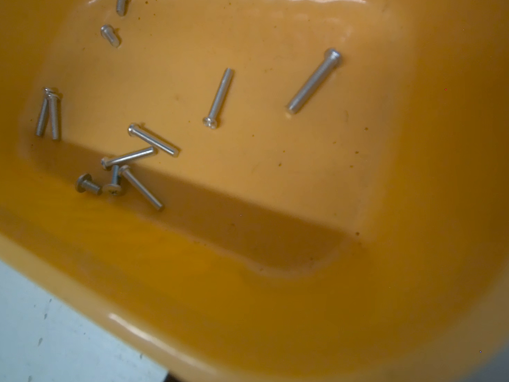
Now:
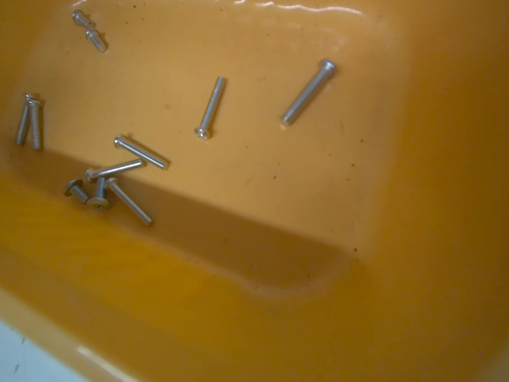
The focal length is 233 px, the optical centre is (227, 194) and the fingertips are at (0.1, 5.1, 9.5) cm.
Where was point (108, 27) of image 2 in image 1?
[121, 22]
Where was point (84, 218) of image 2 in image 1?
[99, 204]
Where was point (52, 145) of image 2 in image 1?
[69, 136]
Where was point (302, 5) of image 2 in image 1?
out of view
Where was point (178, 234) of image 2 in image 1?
[190, 216]
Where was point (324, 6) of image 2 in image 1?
out of view
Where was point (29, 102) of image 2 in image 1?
[48, 96]
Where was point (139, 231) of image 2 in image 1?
[151, 215]
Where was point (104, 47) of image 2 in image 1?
[118, 42]
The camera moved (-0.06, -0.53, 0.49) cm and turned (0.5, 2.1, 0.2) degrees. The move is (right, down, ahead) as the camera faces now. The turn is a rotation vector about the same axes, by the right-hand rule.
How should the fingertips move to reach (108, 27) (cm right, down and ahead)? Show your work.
In image 1: (121, 22)
Lens distortion: small
With the camera's turn undone = (121, 22) rotated by (-0.5, -2.1, -0.2) degrees = (111, 23)
Parallax in y = 23 - 27 = -4 px, too small to triangulate
Depth by eye ≈ 15.5 cm
Right of the camera ≈ -8.0 cm
Down from the camera ≈ -10.4 cm
From the fingertips = (right, down, depth) - fingertips = (-8.0, -10.4, 15.5) - (0.1, 5.1, 9.5) = (-8.1, -15.5, 6.0) cm
Between the fingers? no
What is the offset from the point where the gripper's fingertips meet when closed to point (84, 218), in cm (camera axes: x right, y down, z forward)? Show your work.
In image 1: (99, 204)
Lens distortion: small
With the camera's turn undone = (99, 204) rotated by (-0.5, -2.1, -0.2) degrees = (88, 207)
Parallax in y = 207 - 218 = -11 px
Pixels from centre = 207 - 194 = 13 px
Depth = (focal length × move down - pixels from centre × move ahead) / parallax = (233 × (-0.53) - 13 × 0.49) / (-11) = (-123.49 - 6.37) / (-11) = -129.86 / (-11) = 11.8 cm
Right of the camera = (x - centre x) × depth / focal length = (84 - 227) × 11.8 / 233 = -7.2 cm
Down from the camera = (y - centre y) × depth / focal length = (218 - 194) × 11.8 / 233 = 1.2 cm
From the fingertips = (right, down, depth) - fingertips = (-7.2, 1.2, 11.8) - (0.1, 5.1, 9.5) = (-7.3, -3.9, 2.3) cm
Between the fingers? no
